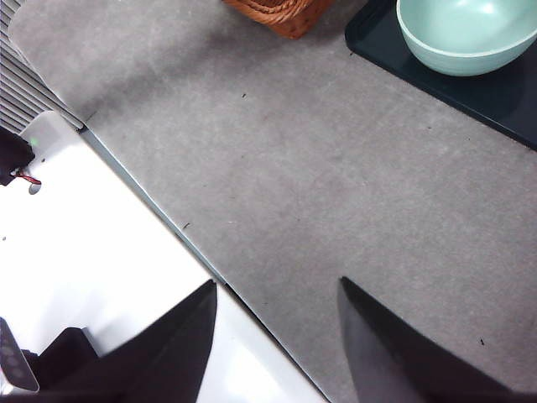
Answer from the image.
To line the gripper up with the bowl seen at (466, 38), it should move 18.1 centimetres right and 8.5 centimetres up.
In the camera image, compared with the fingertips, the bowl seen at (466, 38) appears higher.
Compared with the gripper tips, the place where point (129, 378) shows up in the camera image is lower.
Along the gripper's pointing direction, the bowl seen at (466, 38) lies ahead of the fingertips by 28.7 centimetres.
